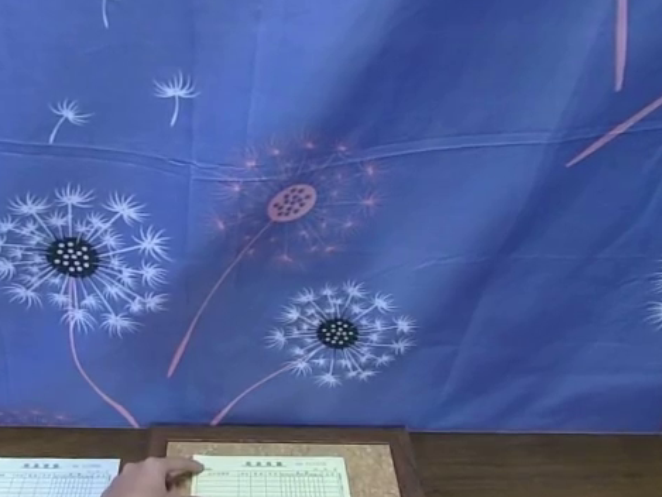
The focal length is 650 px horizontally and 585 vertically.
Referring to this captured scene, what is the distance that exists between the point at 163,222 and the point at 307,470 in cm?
34.8

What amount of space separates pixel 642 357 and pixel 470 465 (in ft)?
0.719

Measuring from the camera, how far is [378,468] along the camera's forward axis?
0.716 metres

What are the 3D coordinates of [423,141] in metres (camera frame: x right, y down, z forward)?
(0.068, -0.089, 0.544)

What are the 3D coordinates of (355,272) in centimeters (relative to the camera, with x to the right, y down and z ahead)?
(2.2, 2.6, 62.9)

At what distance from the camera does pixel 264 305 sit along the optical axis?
0.637 meters

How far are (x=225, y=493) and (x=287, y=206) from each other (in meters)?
0.345

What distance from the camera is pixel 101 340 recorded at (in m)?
0.628

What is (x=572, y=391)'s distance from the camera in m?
0.773

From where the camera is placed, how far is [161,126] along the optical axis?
1.662 ft

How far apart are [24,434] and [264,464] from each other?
29.9cm

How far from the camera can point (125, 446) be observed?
72.8 cm

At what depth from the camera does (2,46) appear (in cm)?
44.2

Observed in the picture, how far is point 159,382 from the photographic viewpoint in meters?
0.687

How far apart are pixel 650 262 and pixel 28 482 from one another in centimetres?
67.8

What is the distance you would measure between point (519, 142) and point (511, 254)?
4.64 inches

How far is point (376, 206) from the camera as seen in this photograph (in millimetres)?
587

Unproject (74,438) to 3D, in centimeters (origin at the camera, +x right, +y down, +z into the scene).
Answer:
(-30.7, 25.3, 73.2)
